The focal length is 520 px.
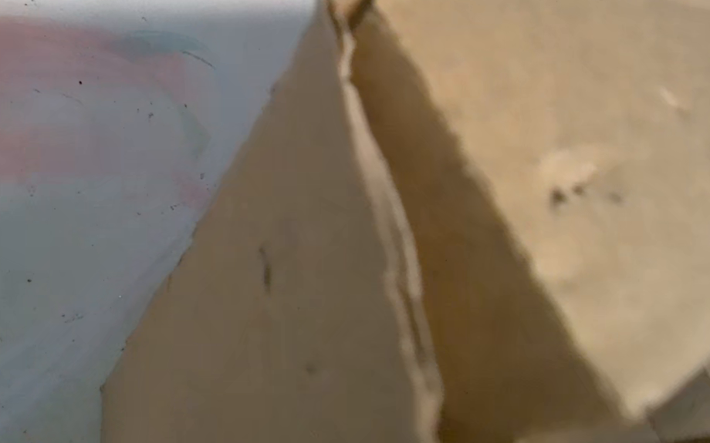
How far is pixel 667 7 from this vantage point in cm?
10.5

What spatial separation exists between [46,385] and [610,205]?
166mm

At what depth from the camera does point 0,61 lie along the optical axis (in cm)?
18.8

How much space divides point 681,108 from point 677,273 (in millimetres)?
31

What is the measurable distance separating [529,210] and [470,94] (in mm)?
13

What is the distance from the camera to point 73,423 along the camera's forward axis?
0.155 m

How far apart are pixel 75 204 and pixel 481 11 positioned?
170mm

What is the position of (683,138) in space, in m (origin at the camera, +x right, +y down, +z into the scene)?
(0.041, -0.010, 0.082)

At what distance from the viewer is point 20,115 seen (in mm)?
184

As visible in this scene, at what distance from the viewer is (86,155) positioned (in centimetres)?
19.5

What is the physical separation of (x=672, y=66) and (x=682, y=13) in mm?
22

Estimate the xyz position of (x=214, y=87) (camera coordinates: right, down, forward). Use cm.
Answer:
(-7.2, -6.2, 25.2)

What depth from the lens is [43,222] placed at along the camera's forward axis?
174 mm

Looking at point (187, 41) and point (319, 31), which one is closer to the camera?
point (319, 31)

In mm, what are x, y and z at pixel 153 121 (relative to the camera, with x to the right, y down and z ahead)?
(-92, -42, 222)

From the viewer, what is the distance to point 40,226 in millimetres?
173

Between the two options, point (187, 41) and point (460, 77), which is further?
point (187, 41)

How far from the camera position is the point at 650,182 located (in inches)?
2.82

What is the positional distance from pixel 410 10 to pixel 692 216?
0.040m

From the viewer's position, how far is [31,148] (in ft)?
0.597

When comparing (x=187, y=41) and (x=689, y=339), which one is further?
(x=187, y=41)
